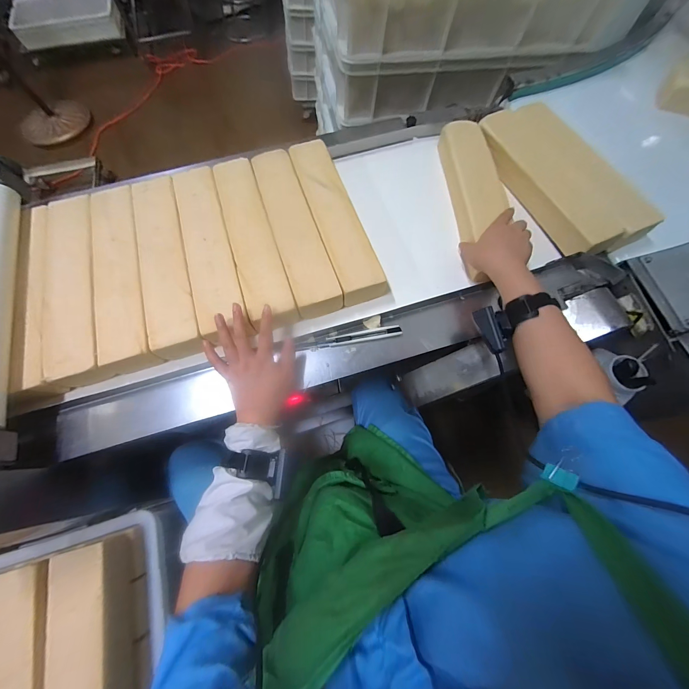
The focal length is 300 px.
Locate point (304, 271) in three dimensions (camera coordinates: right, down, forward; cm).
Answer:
(-6.6, -12.1, 49.5)

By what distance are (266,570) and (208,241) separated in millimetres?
545

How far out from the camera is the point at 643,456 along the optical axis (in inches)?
10.29

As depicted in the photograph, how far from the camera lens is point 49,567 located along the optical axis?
1.386 feet

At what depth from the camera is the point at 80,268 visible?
49.1 cm

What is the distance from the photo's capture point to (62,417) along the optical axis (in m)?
0.450

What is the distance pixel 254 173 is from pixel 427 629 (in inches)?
26.71

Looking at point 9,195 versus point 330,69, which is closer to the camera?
point 9,195

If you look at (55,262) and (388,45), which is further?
(388,45)

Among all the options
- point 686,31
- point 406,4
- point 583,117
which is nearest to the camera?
point 406,4

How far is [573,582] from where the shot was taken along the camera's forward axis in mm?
198

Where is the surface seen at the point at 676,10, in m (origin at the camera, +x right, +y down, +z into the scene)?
(0.803, -0.807, 0.723)

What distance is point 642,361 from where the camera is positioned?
1.655 feet

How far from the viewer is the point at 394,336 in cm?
50.5

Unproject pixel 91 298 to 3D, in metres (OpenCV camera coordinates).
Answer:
(-0.401, -0.073, 0.474)

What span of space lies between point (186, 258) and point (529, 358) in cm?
54.4

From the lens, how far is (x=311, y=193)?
54.8 centimetres

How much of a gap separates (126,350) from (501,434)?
3.329ft

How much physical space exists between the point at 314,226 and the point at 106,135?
2062mm

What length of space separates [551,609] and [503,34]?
38.64 inches

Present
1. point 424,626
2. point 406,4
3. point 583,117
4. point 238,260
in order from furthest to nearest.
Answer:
1. point 583,117
2. point 406,4
3. point 238,260
4. point 424,626

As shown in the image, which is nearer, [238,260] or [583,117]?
[238,260]

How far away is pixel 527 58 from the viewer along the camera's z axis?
0.718 m
